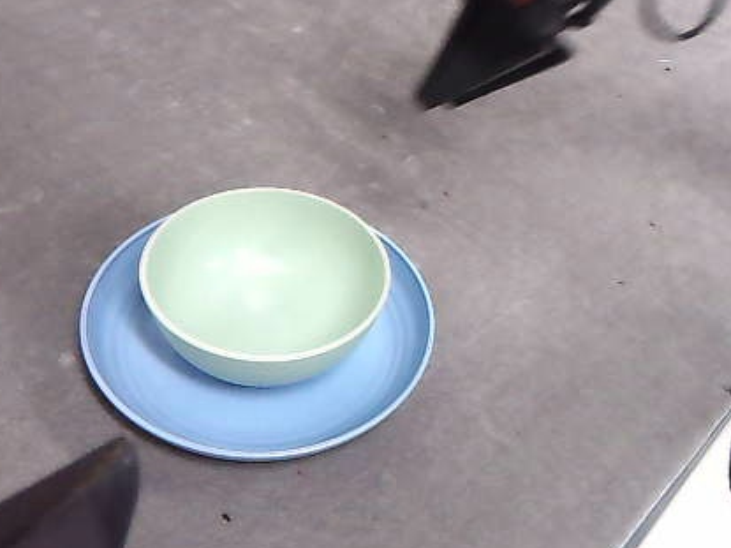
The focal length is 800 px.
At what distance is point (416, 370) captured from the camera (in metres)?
0.47

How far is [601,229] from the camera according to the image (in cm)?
60.6

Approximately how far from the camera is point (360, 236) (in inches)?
19.83

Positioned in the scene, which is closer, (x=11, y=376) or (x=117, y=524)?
(x=117, y=524)

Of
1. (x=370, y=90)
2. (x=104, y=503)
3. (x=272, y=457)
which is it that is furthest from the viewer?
(x=370, y=90)

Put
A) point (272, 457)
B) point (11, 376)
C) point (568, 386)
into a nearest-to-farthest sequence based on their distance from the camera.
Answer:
point (272, 457), point (11, 376), point (568, 386)

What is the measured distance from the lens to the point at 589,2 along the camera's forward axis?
0.44m

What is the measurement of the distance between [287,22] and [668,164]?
0.38 meters

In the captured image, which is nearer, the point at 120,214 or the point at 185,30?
the point at 120,214

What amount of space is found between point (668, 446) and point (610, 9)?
583 millimetres

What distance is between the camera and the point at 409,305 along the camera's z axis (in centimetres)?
51.7

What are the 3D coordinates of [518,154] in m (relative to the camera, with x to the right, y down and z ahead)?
(0.129, -0.101, 0.665)

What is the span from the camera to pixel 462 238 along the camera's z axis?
0.58 metres

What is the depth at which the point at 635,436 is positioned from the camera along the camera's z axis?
47.2cm

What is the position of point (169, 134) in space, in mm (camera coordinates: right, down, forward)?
(-149, -107, 630)

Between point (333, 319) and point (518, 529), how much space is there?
0.539 ft

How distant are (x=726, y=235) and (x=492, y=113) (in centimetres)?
22.6

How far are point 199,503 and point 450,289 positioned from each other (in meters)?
0.22

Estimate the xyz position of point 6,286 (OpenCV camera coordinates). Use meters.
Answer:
(-0.215, 0.007, 0.506)

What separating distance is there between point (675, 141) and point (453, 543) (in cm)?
45.7

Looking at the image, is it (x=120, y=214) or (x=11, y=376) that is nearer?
(x=11, y=376)

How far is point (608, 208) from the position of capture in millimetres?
626

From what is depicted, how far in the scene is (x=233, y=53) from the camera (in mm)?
722
